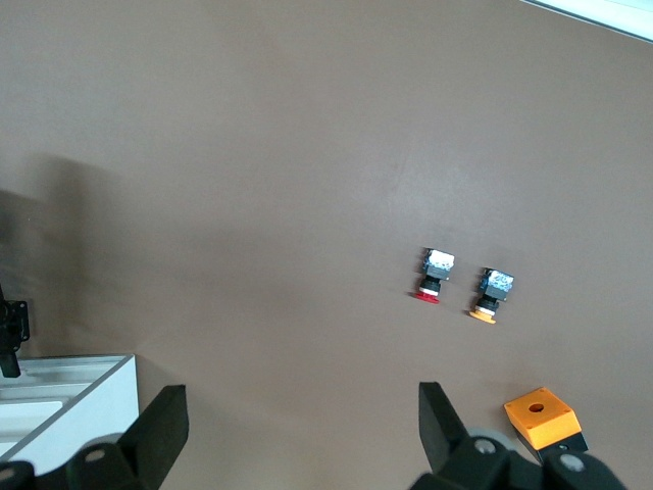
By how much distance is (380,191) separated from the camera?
590mm

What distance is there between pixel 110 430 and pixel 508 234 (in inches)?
24.92

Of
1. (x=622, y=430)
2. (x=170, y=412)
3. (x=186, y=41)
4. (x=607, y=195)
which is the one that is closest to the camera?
(x=170, y=412)

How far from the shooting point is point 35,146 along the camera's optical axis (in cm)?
56.9

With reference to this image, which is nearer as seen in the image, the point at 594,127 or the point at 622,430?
the point at 594,127

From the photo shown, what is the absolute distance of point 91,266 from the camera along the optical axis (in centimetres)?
59.0

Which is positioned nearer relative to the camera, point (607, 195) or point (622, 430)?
point (607, 195)

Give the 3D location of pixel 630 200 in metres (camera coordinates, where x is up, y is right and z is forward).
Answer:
(0.070, 0.461, 0.599)

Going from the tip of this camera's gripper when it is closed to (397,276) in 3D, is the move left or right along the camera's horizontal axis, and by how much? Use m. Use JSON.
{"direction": "right", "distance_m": 0.115}

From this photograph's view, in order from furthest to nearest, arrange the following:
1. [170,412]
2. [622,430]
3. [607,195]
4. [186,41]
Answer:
[622,430] → [607,195] → [186,41] → [170,412]

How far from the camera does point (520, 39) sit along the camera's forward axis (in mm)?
569

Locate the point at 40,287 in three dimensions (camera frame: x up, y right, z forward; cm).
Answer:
(-6.2, -43.6, 59.1)

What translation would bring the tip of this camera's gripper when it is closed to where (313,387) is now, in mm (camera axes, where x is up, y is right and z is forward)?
(-161, -13, 455)

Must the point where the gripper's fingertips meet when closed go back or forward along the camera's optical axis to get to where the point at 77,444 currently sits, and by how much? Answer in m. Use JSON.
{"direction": "forward", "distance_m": 0.287}

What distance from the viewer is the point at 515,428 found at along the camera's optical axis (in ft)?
2.013

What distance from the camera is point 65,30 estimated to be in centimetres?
55.3

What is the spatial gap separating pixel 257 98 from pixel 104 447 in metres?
0.539

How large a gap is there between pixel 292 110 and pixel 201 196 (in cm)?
18.4

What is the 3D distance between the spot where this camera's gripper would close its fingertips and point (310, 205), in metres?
0.443

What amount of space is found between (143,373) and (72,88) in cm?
43.4

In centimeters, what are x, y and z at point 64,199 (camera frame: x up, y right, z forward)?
(6.9, -39.0, 57.8)

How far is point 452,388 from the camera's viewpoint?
625mm

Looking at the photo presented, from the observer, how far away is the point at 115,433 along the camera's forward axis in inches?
20.81

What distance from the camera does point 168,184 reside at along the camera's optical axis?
1.906 feet

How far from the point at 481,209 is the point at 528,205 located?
7.3 cm

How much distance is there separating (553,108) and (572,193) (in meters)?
0.130

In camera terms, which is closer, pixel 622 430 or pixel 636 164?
pixel 636 164
